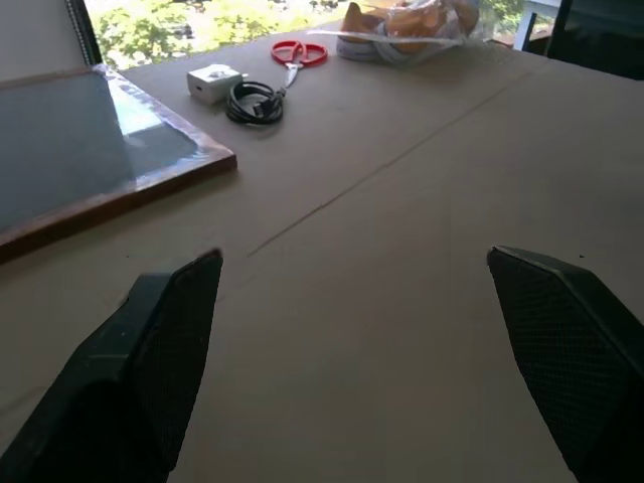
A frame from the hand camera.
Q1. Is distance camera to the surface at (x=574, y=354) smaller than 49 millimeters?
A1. no

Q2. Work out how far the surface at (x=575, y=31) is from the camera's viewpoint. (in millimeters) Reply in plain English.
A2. The camera sees the surface at (x=575, y=31) at a depth of 1003 millimeters.

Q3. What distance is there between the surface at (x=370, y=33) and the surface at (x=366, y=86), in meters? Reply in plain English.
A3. Measured point to point, the surface at (x=370, y=33) and the surface at (x=366, y=86) are 0.107 meters apart.

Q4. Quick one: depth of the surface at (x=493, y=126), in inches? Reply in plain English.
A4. The estimated depth of the surface at (x=493, y=126) from the camera is 16.2 inches.

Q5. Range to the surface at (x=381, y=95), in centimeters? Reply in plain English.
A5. The distance from the camera to the surface at (x=381, y=95) is 46.2 centimeters.

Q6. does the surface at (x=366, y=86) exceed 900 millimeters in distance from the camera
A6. no

